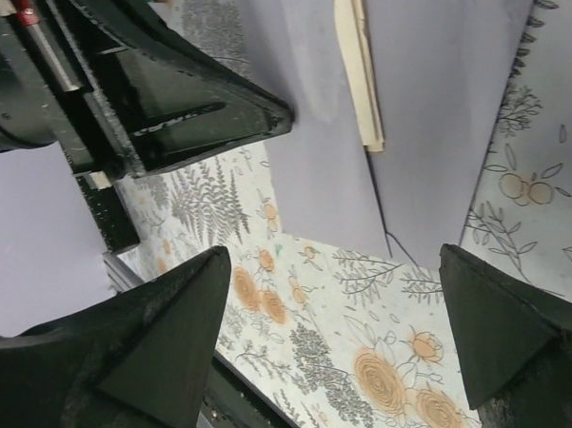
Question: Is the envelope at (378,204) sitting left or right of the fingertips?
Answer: right

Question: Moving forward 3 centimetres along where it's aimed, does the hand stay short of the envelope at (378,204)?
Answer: yes

